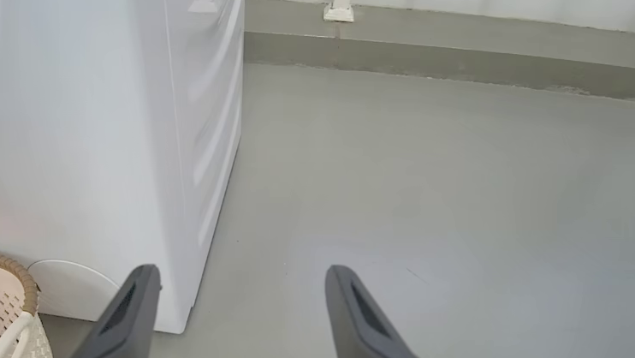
From the viewpoint, the point at [448, 53] is farther than the point at [427, 334] by approximately 54 cm.
In this image, the depth of the point at [584, 117] is roughly 103 cm.
distance from the point at [427, 334] to the point at [262, 140] is roughly 46 cm
The estimated depth of the point at [264, 72] from the camera is 106 cm.
The distance separating the point at [571, 333] and the point at [151, 118] is roughly 57 cm.
